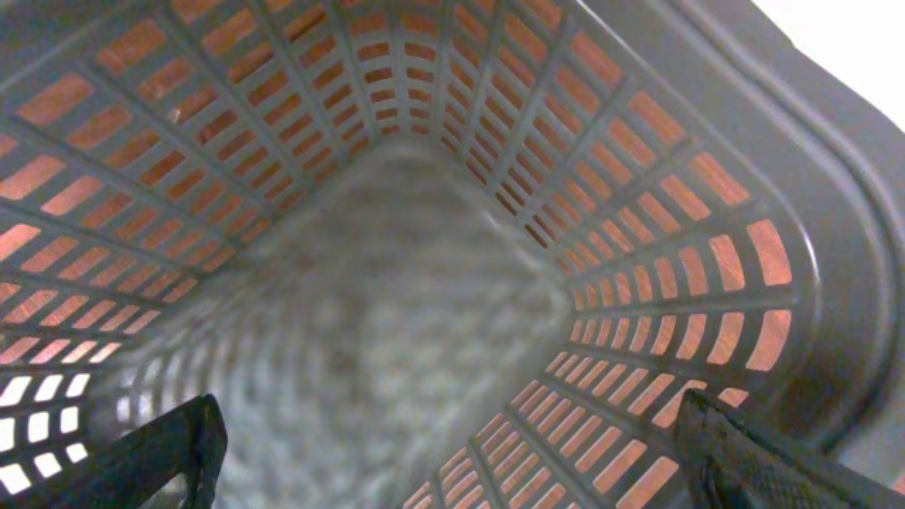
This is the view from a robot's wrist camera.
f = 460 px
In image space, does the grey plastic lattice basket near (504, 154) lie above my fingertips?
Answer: yes
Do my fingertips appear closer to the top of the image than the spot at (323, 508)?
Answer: yes
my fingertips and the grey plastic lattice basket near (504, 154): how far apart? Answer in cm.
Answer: 25.1 centimetres
